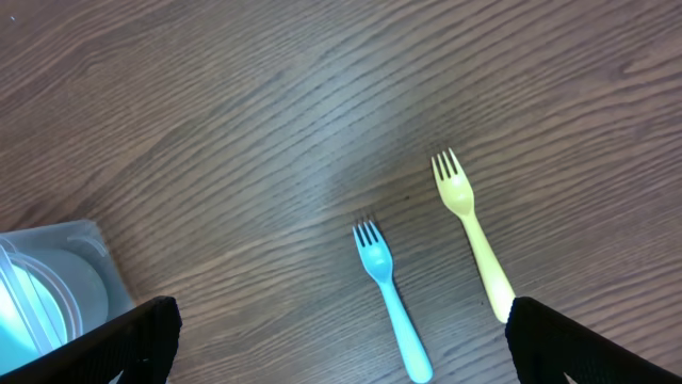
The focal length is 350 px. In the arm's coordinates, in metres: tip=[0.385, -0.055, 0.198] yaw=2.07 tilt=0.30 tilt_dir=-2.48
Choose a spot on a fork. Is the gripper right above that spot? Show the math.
Fork: at (373, 249)
Where the gripper would land: (351, 200)
Gap right in the image ≈ 0.019 m
Gap up in the image ≈ -0.040 m
Image right, in the arm's axes = (cos(yaw), sin(yaw)) = (cos(2.07), sin(2.07)) = (-0.479, 0.878)
Image up, in the arm's axes = (-sin(yaw), cos(yaw)) = (-0.878, -0.479)
Move = gap right · image right + gap up · image up = 0.019 · (-0.479, 0.878) + (-0.040) · (-0.878, -0.479) = (0.026, 0.036) m
Goal = tip + move = (0.385, -0.055) + (0.026, 0.036) = (0.411, -0.019) m
Length of the move = √(0.026² + 0.036²) = 0.044 m
Lined up (within 0.02 m)? 0.044 ≥ 0.02, so no
